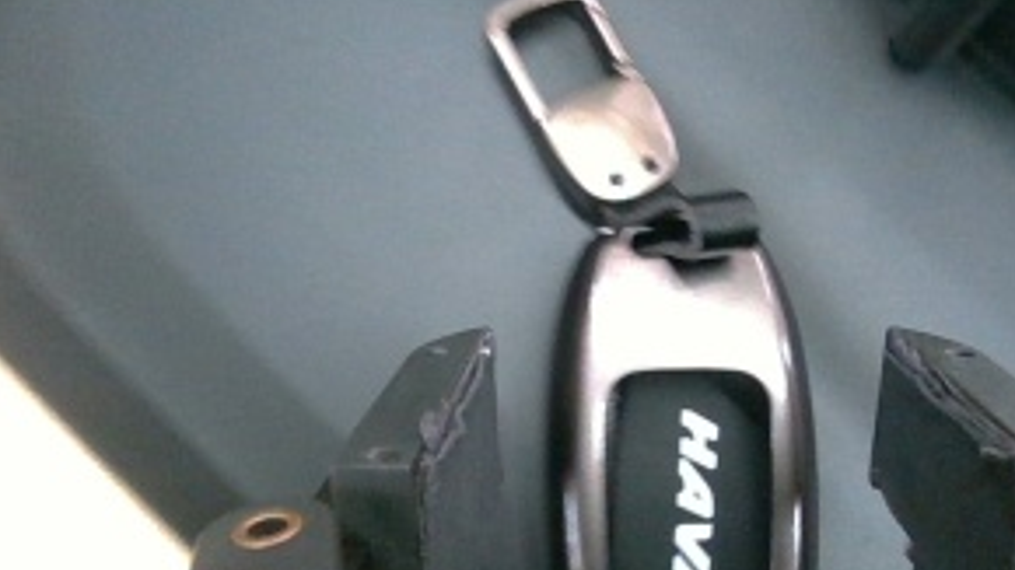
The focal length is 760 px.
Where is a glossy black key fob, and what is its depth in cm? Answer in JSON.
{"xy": [680, 393], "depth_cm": 10.3}
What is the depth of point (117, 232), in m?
0.128
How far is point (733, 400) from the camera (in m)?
0.104
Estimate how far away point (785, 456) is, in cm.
10.3
